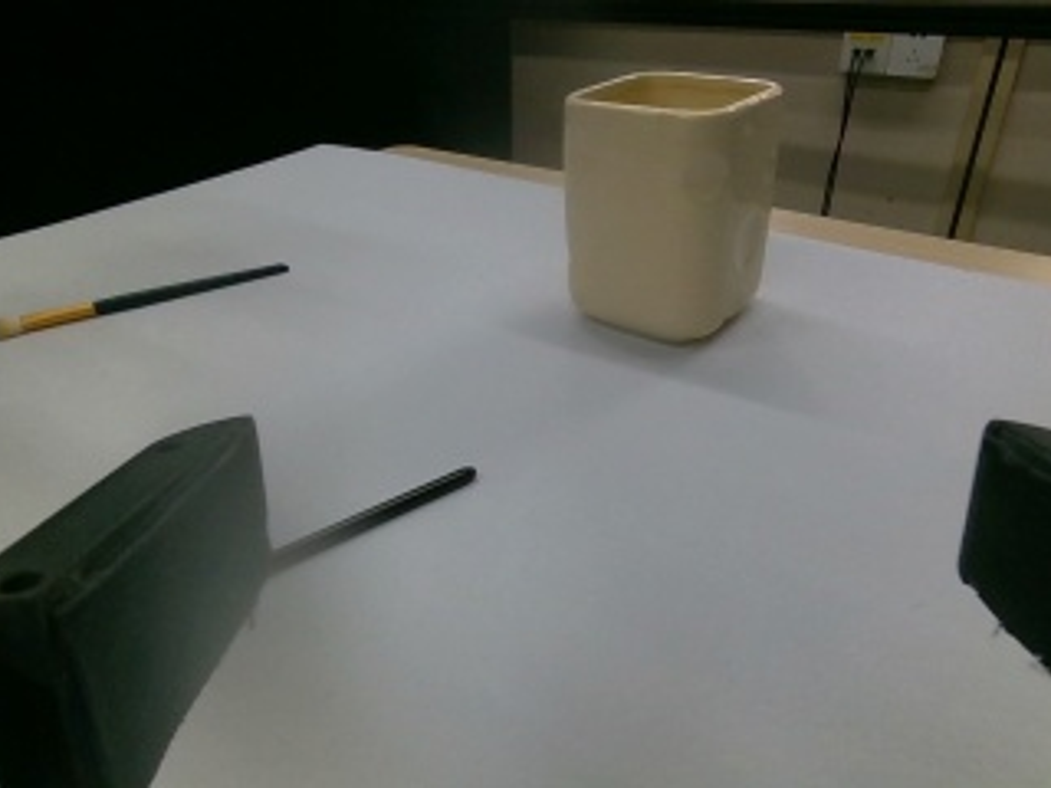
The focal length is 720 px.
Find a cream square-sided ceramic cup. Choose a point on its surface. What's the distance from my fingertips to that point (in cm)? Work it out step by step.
Where the fingertips would meet: pixel (603, 433), depth ~ 11.2 cm
Cream square-sided ceramic cup: pixel (671, 136), depth ~ 29.0 cm
Forward = object depth - fingertip depth = 29.0 - 11.2 = 17.8 cm
Right of the fingertips ~ 4.2 cm
Down from the fingertips ~ -11.0 cm
Distance = sqrt(forward**2 + right**2 + down**2) = sqrt(17.8**2 + 4.2**2 + (-11.0)**2) = 21.3 cm
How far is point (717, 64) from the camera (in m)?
1.457
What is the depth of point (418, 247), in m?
0.470
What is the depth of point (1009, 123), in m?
1.249
